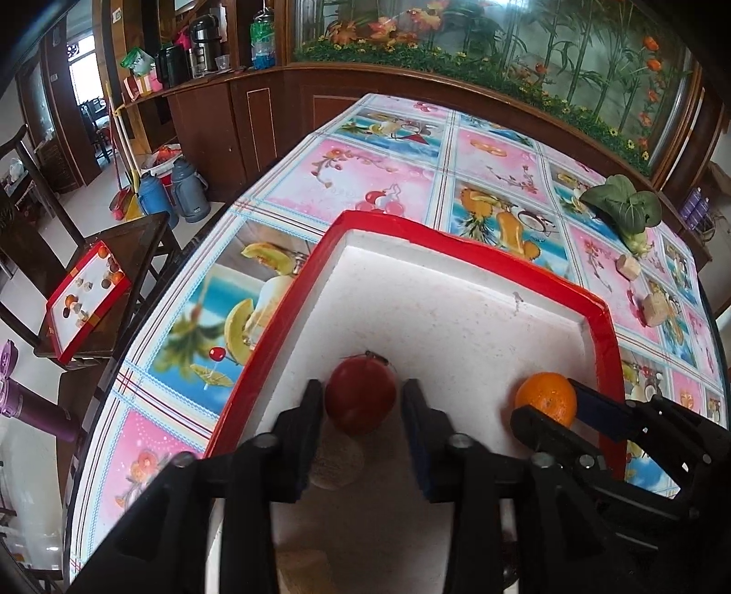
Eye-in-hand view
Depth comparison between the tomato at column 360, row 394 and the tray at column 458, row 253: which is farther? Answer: tray
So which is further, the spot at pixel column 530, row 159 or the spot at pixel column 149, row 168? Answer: spot at pixel column 149, row 168
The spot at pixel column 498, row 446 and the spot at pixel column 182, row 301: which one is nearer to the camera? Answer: spot at pixel column 498, row 446
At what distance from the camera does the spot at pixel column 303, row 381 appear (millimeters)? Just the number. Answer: 134
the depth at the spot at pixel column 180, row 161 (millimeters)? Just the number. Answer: 1009
